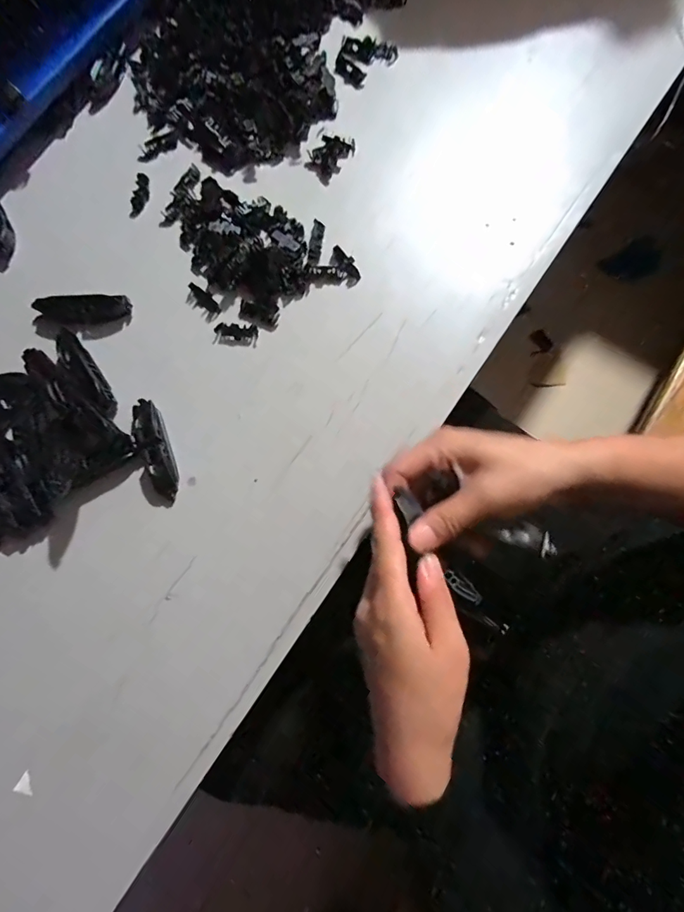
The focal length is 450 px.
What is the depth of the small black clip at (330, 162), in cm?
39.8
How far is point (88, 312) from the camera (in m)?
0.364
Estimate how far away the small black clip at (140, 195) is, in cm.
39.9
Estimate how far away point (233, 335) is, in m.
0.365
